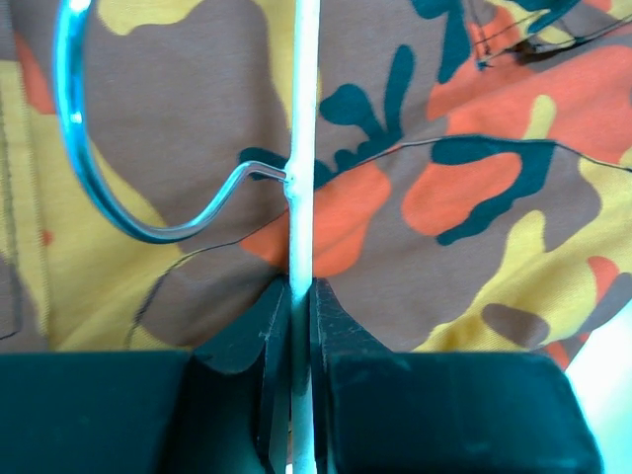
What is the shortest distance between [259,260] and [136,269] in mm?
38

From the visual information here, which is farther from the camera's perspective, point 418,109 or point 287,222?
point 418,109

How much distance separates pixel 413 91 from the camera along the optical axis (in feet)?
0.52

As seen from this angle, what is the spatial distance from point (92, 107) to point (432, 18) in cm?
13.3

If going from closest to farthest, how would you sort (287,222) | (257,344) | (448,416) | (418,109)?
(448,416) < (257,344) < (287,222) < (418,109)

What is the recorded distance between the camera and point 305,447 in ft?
0.37

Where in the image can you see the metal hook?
(98, 189)

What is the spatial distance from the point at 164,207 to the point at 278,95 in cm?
5.6

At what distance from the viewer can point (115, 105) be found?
124 millimetres

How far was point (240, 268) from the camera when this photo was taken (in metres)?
0.13

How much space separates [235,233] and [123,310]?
0.04m

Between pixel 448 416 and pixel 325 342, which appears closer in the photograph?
pixel 448 416

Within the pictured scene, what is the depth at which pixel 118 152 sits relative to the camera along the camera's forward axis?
125mm

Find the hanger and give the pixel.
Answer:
[301,148]

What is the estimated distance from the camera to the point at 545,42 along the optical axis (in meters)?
0.17

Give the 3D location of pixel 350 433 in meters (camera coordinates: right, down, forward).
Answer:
(0.002, 0.015, 0.030)

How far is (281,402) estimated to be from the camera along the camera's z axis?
0.295 ft

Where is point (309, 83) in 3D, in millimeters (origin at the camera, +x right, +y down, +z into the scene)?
(-3, -48, 117)

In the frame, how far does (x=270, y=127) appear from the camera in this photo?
5.31 inches
